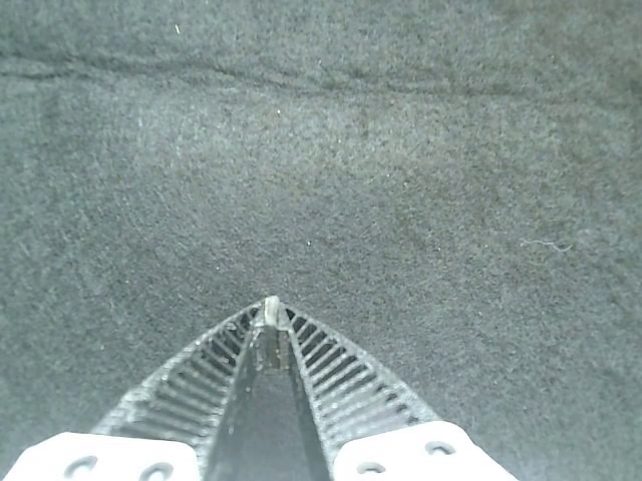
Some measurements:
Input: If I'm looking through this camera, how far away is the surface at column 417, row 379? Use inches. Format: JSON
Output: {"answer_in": 6.2}
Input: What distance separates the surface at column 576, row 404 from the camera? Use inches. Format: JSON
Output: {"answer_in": 6.2}
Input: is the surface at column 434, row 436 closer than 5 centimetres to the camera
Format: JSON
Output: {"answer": false}
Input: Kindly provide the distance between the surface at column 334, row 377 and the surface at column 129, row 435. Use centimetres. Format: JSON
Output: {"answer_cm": 4.0}
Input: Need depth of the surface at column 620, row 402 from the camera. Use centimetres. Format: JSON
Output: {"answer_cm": 15.8}
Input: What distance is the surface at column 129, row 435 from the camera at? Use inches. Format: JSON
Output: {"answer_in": 3.2}
